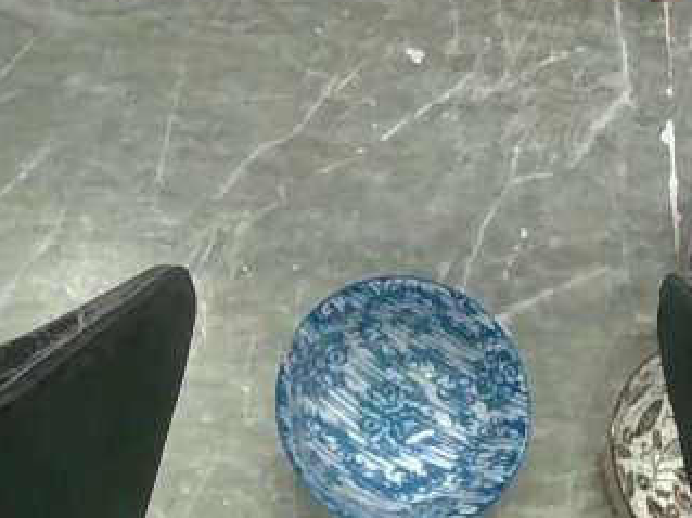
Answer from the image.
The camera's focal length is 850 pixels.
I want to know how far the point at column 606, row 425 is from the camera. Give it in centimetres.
46.2 cm
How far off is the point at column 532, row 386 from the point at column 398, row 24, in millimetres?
245 mm
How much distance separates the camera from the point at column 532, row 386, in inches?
18.3 in
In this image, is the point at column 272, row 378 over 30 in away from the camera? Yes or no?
no
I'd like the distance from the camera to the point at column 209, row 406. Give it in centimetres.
43.4 cm
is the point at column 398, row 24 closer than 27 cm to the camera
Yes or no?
no
